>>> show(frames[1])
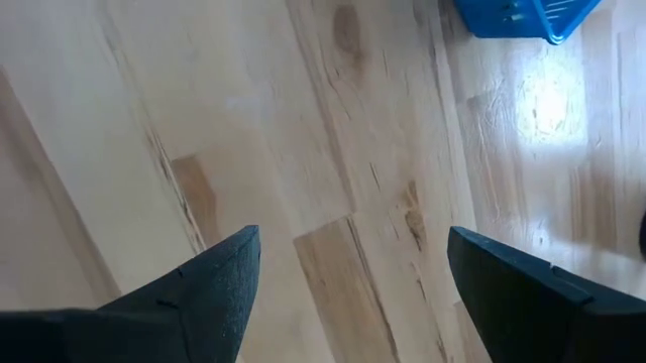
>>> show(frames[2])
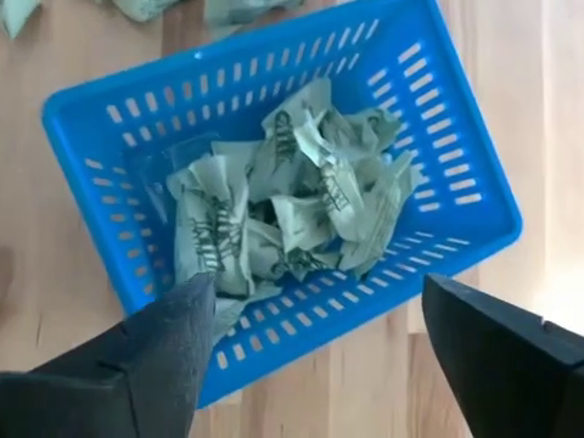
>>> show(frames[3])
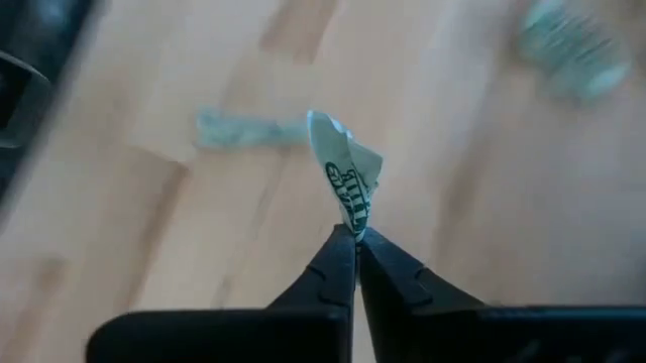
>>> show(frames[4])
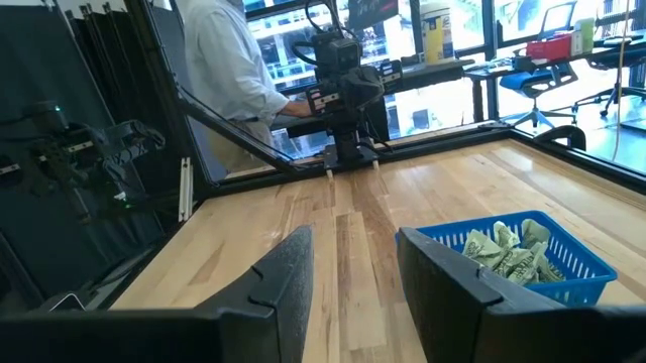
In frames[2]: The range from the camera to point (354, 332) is 8 inches.
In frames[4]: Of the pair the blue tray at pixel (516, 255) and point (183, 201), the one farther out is point (183, 201).
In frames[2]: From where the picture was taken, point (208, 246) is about 6 inches away.
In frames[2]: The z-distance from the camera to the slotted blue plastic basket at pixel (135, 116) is 6 inches.
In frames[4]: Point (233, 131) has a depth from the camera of 30 inches.
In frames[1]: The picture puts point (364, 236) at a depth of 8 inches.
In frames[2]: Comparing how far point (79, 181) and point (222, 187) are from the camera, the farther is point (222, 187).
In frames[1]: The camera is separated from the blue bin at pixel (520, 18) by 7 inches.
